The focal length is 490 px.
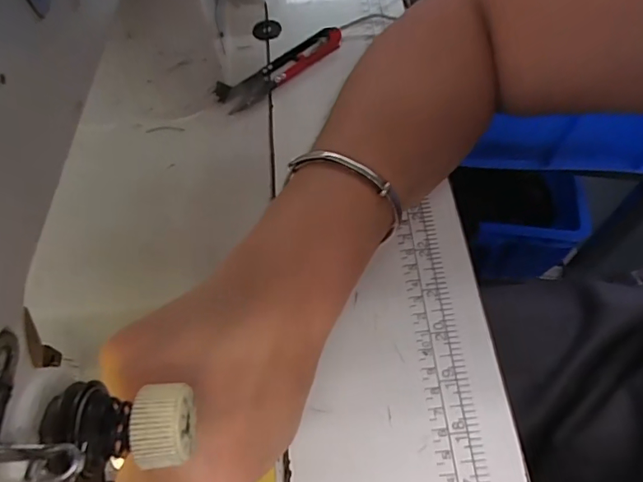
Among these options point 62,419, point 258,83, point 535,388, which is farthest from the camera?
point 535,388

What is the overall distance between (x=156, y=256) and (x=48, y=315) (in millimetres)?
64

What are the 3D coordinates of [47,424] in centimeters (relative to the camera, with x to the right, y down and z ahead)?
(-6.9, 4.6, 12.4)

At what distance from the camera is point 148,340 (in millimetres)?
184

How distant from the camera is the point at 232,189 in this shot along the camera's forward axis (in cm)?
31.8

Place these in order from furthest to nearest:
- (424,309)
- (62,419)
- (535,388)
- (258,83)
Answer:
(535,388) → (258,83) → (424,309) → (62,419)

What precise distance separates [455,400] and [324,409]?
6.6 cm

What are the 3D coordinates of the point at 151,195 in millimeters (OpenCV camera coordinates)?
(-108, -29, 312)

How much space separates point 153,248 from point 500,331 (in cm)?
30.3

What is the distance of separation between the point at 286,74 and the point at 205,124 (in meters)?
0.068

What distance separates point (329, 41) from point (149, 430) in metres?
0.321

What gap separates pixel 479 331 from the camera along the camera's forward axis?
0.868ft

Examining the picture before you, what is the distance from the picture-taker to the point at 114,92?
1.042 ft

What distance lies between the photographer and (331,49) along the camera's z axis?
0.372 m

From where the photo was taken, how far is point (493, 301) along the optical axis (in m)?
0.463

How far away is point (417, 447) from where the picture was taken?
0.237m

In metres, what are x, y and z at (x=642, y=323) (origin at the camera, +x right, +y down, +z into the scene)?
(0.262, 0.068, 0.402)

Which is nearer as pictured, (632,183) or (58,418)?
(58,418)

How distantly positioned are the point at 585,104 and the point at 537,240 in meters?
0.511

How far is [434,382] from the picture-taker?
9.95 inches

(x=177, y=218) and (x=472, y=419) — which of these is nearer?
(x=472, y=419)

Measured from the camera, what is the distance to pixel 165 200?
0.314m

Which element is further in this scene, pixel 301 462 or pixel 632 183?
pixel 632 183
